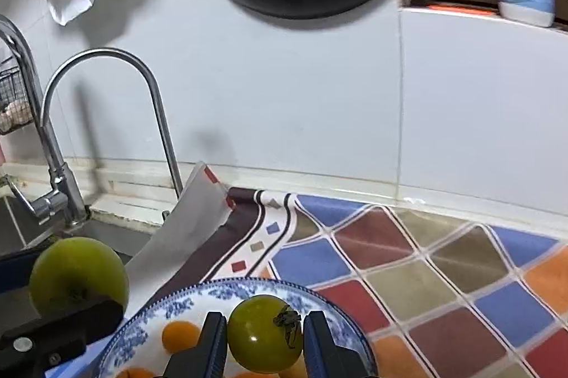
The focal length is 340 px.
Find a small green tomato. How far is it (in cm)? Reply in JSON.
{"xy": [264, 342], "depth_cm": 11.3}
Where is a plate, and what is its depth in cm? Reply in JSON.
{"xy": [149, 331], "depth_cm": 28.2}
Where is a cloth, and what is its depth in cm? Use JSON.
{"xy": [510, 292], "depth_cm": 27.1}
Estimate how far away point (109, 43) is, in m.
0.415
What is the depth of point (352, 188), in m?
0.375
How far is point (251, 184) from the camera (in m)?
0.421
